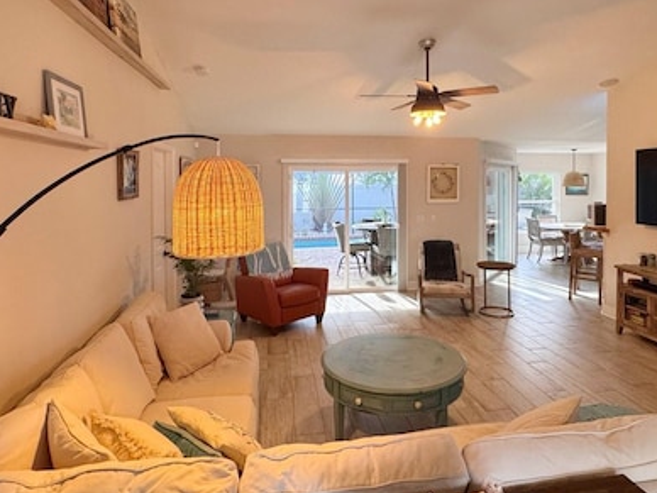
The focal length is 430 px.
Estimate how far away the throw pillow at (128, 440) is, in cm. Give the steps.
Edges: (85, 418), (182, 456)
True size ≈ 36.2 cm
Size in pixels = √((182 − 85)² + (456 − 418)²) = 104 px
Depth = focal length × true size / size in pixels = 430 × 36.2 / 104 = 149.7 cm
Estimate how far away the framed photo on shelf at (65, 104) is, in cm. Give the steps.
Edges: (43, 70), (86, 137)
True size ≈ 40.1 cm
Size in pixels = √((86 − 43)² + (137 − 70)²) = 80 px
Depth = focal length × true size / size in pixels = 430 × 40.1 / 80 = 215.5 cm
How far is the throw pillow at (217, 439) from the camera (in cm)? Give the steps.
Edges: (170, 406), (248, 458)
True size ≈ 34.3 cm
Size in pixels = √((248 − 170)² + (458 − 406)²) = 94 px
Depth = focal length × true size / size in pixels = 430 × 34.3 / 94 = 156.9 cm
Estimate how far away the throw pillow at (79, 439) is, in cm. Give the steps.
Edges: (48, 456), (114, 456)
True size ≈ 21.1 cm
Size in pixels = 114 − 48 = 66 px
Depth = focal length × true size / size in pixels = 430 × 21.1 / 66 = 137.5 cm
